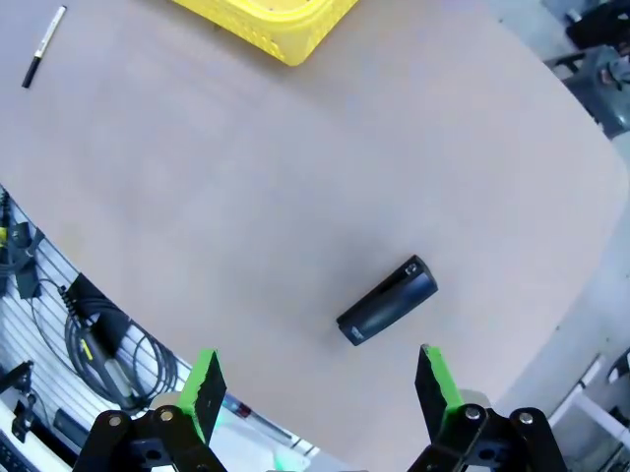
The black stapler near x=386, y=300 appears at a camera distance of 36 centimetres.
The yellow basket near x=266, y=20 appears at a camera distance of 18 centimetres.
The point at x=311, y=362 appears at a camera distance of 41 centimetres.
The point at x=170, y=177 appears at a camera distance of 39 centimetres.
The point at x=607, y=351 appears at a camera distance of 135 centimetres.
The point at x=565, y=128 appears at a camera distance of 37 centimetres.
